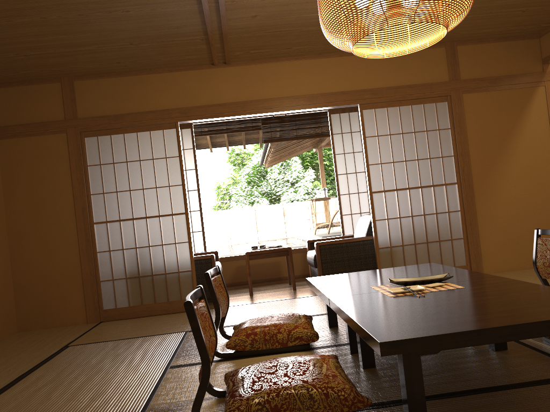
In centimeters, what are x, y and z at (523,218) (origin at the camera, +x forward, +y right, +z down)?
(509, 265, 3)

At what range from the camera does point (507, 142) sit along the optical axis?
5095mm

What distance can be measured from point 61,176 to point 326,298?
10.9ft

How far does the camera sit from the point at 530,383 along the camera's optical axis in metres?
2.03

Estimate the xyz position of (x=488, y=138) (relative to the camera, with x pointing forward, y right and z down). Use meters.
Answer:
(5.08, 2.28, -0.82)

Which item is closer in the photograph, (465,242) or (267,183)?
(465,242)

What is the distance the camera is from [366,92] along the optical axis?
4990 millimetres

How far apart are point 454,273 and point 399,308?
1.04 metres

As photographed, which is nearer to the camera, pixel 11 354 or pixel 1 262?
pixel 11 354

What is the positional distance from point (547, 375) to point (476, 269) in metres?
3.08

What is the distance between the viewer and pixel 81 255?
4788mm

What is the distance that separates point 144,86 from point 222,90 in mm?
793

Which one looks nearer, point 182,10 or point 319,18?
point 319,18

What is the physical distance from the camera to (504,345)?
2.51m

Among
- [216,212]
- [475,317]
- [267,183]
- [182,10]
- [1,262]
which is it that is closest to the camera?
[475,317]

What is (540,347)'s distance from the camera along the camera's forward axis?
249 cm

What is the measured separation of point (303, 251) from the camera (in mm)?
6617

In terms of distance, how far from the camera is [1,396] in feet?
8.89

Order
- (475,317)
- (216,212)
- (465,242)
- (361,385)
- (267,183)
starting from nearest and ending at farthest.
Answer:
(475,317), (361,385), (465,242), (216,212), (267,183)

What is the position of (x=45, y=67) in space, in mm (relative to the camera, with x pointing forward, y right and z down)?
(4485, -2163, -1397)

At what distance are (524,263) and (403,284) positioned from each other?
304 cm

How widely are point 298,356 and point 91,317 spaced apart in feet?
10.5

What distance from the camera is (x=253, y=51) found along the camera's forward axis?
4.68m
